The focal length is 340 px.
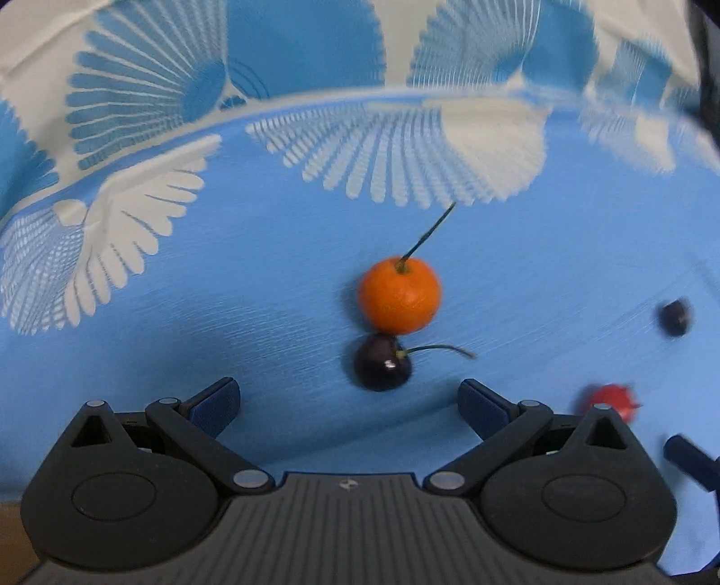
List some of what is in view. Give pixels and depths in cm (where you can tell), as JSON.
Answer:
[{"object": "dark cherry", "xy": [382, 363], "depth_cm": 14.4}, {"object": "blurred dark fruit", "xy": [674, 317]}, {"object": "orange stemmed fruit", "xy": [399, 295], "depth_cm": 14.5}, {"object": "red fruit", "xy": [612, 398]}]

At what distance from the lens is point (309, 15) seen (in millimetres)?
185

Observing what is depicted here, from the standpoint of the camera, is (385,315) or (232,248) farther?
(232,248)

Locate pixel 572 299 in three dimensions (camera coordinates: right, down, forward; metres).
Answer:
(0.137, -0.001, 0.175)

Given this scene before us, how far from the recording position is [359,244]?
0.189m

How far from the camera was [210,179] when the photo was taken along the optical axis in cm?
20.7

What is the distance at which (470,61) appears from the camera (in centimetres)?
25.0

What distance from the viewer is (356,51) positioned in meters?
0.222

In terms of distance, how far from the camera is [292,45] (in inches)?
7.96

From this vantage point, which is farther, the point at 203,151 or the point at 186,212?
the point at 203,151

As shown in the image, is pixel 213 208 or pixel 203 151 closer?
pixel 213 208

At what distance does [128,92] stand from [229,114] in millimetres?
90

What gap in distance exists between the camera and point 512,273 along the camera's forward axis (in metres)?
0.183

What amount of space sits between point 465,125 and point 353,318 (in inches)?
7.71

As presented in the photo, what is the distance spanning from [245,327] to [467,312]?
0.117 metres

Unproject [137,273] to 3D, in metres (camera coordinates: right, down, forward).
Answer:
(-0.133, -0.017, 0.177)

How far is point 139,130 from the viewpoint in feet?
0.665

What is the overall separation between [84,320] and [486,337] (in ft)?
0.798
